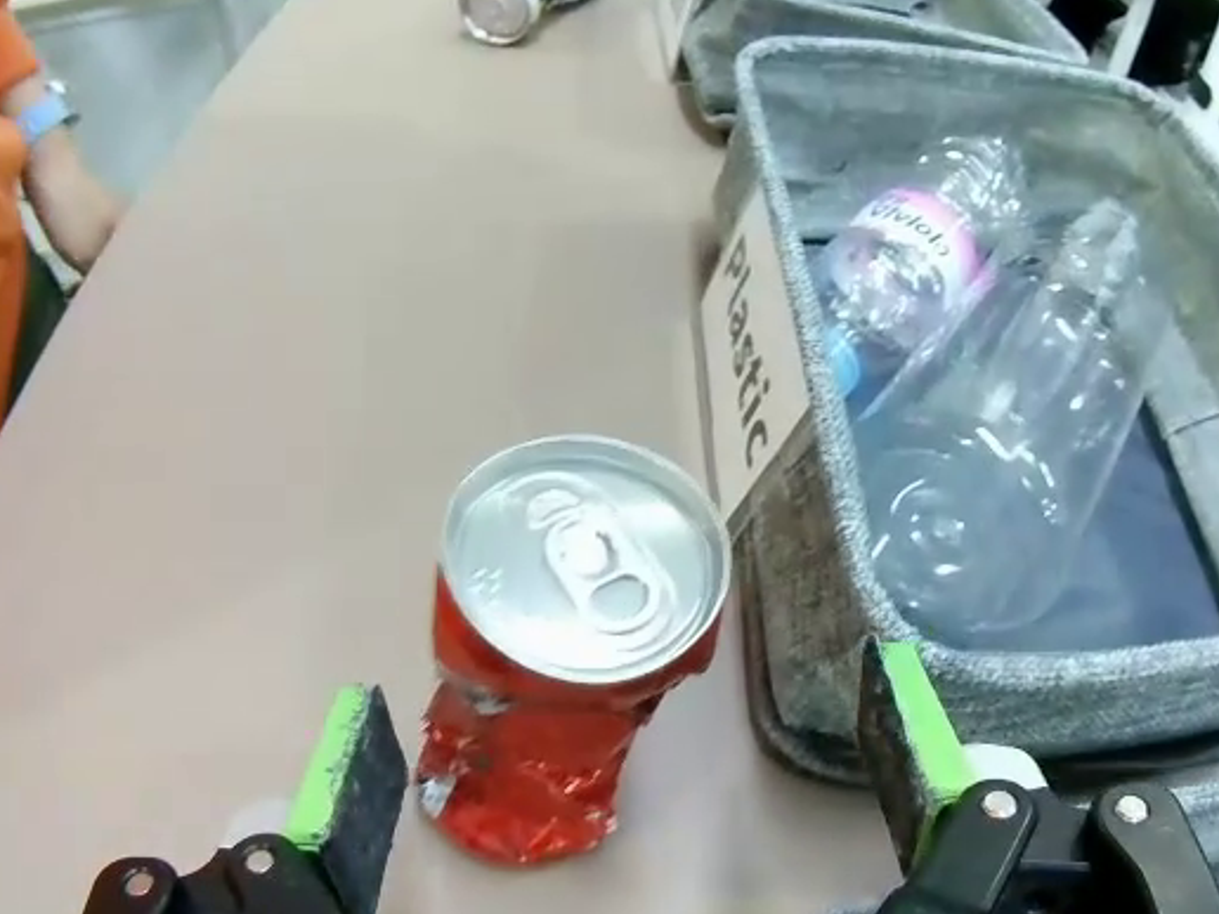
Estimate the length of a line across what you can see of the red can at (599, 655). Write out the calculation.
Actual size ≈ 4.7 cm
Opposite edges: (434, 631), (700, 671)
Size in pixels = √((700 - 434)² + (671 - 631)²) = 269 px
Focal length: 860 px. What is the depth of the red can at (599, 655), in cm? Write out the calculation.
Depth = focal length · actual size / size in pixels = 860 · 4.7 / 269 = 15.0 cm
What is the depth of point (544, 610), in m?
0.141
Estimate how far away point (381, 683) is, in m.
0.255
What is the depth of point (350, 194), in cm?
41.1
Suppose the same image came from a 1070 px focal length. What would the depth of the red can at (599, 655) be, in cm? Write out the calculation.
Depth = focal length · actual size / size in pixels = 1070 · 4.7 / 269 = 18.7 cm
